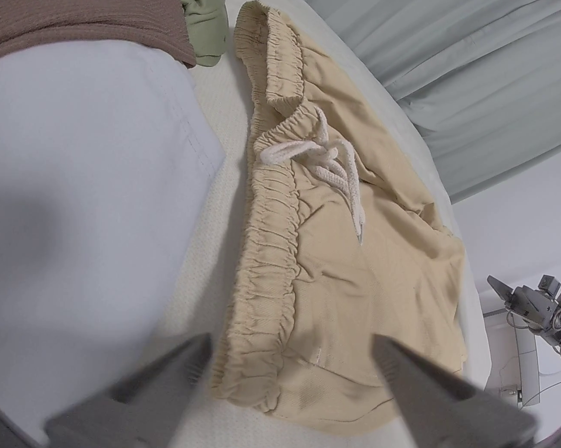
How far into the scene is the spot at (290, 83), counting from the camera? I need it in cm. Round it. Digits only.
15
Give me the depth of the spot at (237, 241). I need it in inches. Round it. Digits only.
5
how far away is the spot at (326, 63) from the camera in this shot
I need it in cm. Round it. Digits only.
16
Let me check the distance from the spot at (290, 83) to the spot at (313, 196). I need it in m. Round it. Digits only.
0.09
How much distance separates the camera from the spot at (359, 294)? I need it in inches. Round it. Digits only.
6
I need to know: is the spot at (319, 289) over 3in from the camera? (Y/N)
Y.
